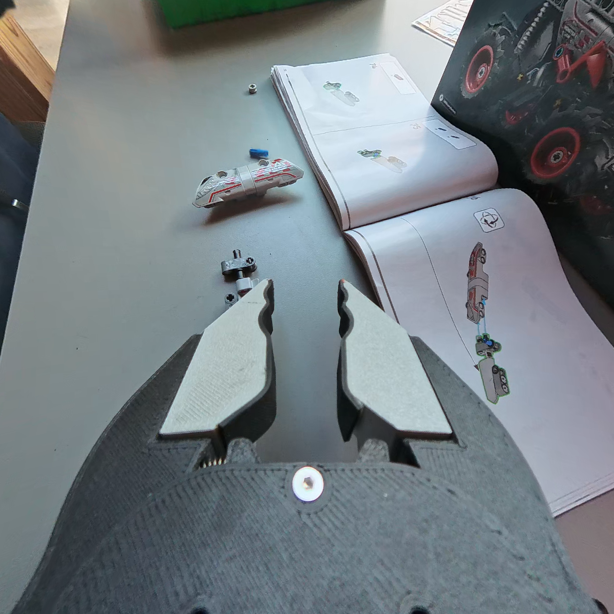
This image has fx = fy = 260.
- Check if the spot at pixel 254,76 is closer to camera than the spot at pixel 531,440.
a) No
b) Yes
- a) No
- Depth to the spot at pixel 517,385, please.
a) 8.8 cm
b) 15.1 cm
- b) 15.1 cm
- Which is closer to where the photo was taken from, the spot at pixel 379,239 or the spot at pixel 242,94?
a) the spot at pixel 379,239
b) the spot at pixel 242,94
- a) the spot at pixel 379,239
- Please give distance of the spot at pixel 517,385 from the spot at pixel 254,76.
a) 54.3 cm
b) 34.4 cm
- b) 34.4 cm
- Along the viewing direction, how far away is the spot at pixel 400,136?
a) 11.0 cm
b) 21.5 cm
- b) 21.5 cm
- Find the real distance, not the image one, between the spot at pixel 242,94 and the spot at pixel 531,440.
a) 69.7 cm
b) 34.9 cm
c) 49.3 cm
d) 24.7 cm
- b) 34.9 cm
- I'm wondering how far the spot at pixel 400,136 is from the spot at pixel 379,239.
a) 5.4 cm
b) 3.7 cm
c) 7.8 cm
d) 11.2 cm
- d) 11.2 cm
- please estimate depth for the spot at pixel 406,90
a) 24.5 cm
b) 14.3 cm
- a) 24.5 cm
